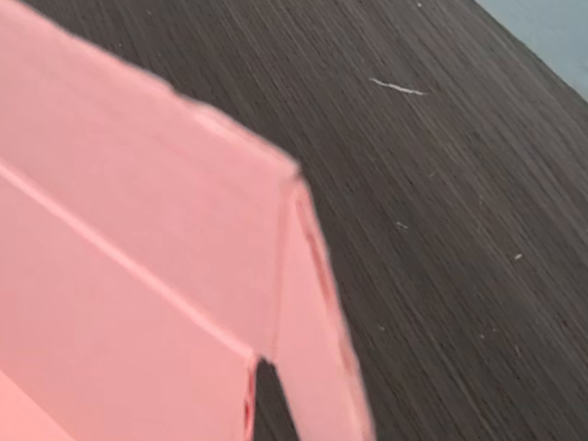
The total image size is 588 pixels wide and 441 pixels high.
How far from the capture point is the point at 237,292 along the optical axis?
8.1cm

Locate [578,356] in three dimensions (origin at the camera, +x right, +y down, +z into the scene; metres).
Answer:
(0.095, 0.043, 0.218)

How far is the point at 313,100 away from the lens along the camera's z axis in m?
0.267

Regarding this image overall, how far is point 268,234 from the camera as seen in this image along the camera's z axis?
71mm

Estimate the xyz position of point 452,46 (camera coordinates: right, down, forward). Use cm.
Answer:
(6.7, -7.2, 27.2)

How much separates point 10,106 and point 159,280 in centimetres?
3.3

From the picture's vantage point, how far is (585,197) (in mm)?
240

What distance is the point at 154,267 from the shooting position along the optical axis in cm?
9.1

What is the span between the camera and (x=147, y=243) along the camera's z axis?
87mm

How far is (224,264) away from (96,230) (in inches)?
1.06

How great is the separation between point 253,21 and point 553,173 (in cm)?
14.6

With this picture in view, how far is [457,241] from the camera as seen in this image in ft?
0.778

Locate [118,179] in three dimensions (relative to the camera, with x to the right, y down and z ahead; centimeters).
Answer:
(-2.4, -0.5, 8.1)

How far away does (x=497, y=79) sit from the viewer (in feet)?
0.867

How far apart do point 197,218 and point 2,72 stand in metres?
0.035

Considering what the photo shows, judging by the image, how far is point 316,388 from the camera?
7.7cm
